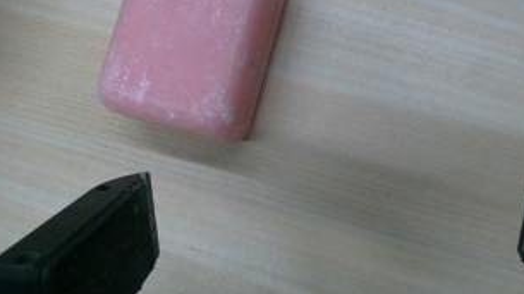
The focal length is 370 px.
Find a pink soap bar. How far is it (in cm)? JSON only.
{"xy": [181, 79], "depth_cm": 12.5}
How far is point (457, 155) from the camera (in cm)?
14.2
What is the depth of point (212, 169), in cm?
15.3
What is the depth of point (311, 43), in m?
0.152
